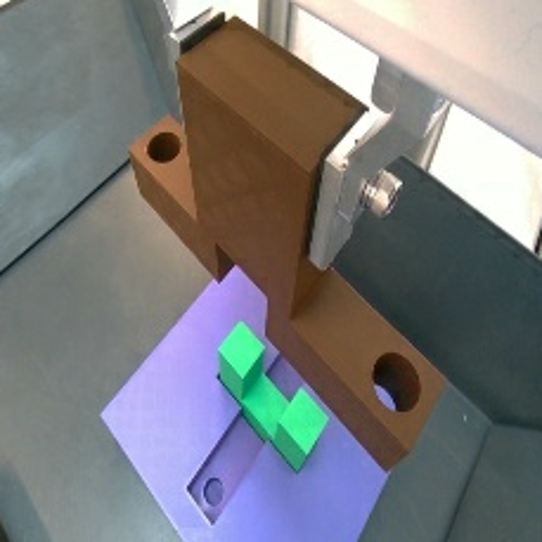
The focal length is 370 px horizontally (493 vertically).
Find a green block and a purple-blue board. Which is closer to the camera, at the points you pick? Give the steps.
Green block: at (301, 424), depth ≈ 30.0 cm
Purple-blue board: at (228, 495), depth ≈ 34.5 cm
Comparison: 30.0 < 34.5
Answer: green block
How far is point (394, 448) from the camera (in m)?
0.15
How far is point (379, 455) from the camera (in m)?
0.16
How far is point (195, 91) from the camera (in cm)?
12.8
